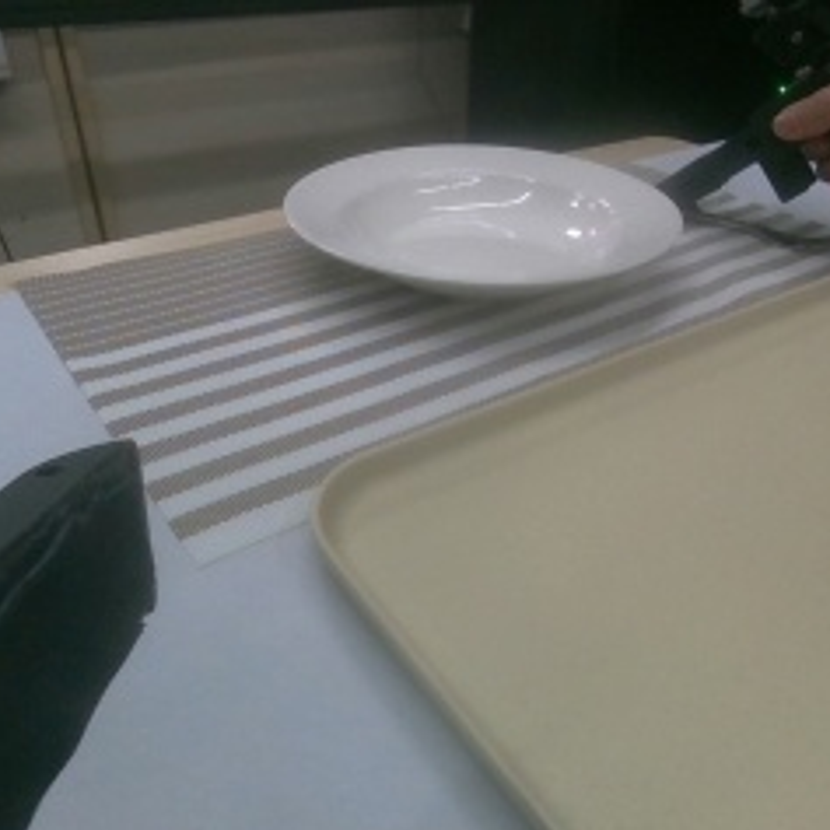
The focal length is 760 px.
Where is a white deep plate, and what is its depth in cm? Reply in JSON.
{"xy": [474, 218], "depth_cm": 46.8}
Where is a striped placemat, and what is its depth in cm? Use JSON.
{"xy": [260, 358], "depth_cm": 34.0}
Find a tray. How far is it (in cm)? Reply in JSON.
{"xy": [593, 544], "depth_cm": 24.4}
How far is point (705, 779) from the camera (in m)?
0.179
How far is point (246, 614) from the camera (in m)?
0.222
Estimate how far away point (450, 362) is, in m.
0.340
